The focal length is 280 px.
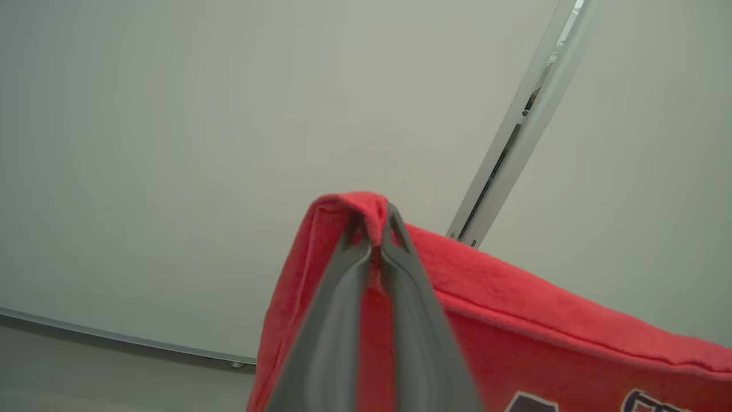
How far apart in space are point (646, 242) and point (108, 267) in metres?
1.14

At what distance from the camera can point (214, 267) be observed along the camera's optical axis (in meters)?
0.53

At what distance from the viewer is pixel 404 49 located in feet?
1.45

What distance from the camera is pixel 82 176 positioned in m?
0.45

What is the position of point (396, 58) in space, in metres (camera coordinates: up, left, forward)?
(0.222, -0.049, 0.444)

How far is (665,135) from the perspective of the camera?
52.9cm

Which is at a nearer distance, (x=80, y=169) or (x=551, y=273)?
(x=80, y=169)

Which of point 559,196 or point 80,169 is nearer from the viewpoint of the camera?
point 80,169

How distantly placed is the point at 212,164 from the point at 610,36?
0.73 m

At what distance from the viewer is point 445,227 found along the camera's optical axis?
0.55 m

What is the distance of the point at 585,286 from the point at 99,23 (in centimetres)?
105.0

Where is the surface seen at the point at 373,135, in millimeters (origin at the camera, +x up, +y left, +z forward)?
(106, -13, 480)

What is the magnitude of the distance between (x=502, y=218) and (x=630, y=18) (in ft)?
1.36

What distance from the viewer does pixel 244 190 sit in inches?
19.26

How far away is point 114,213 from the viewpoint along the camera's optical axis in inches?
18.86

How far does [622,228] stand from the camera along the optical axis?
59.2 centimetres

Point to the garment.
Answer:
(514, 304)

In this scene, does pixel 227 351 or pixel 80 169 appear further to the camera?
pixel 227 351
